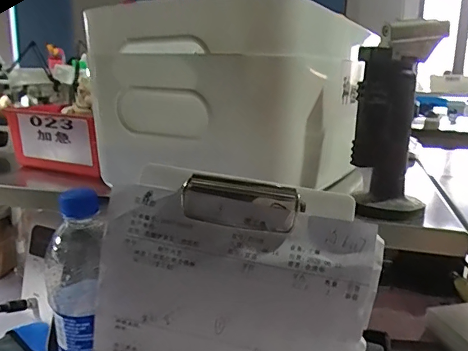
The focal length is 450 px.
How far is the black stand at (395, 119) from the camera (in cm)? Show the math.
Opposite edges: (407, 19), (380, 220)
True size ≈ 15.8 cm
Apparent size = sqrt((407 - 380)^2 + (220 - 19)^2) = 203 px
Depth = focal length * true size / apparent size = 450 * 15.8 / 203 = 35.0 cm
